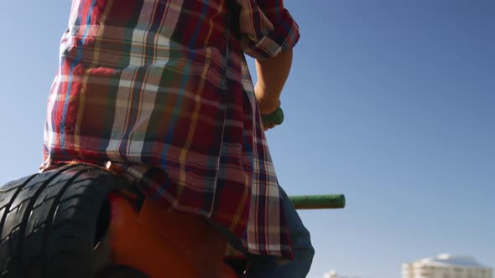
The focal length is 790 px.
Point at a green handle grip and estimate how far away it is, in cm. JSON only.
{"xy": [318, 202], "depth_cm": 158.4}
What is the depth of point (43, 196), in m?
0.969
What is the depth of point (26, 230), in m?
0.955
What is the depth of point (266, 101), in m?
1.432
